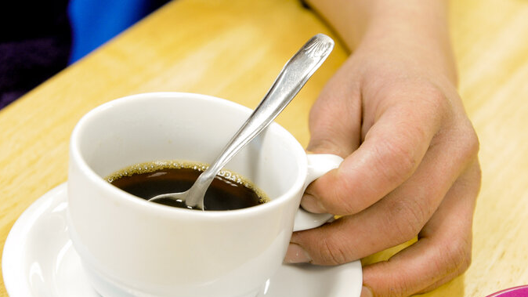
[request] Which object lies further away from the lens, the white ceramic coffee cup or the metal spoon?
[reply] metal spoon
